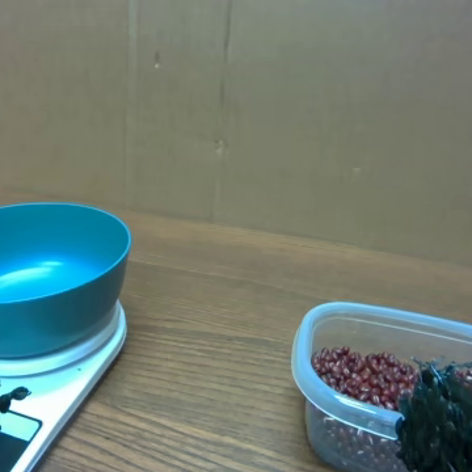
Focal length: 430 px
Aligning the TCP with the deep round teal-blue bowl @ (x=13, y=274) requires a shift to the left.
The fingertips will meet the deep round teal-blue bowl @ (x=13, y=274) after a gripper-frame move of 18.4 cm left, 13.0 cm down and 27.6 cm forward.
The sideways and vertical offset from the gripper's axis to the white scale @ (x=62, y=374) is 11.0 cm left and 15.8 cm down.
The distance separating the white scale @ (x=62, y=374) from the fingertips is 26.0 cm.
